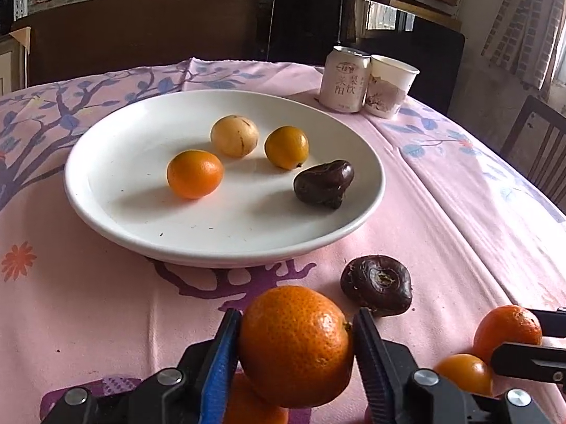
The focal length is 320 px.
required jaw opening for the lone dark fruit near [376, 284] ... 0.042 m
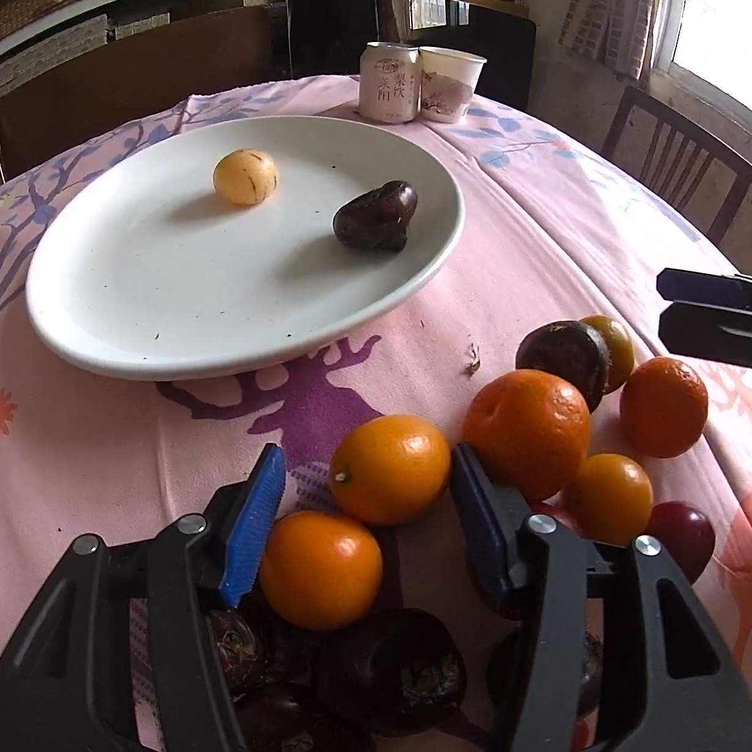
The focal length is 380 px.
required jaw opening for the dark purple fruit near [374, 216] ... 0.037 m
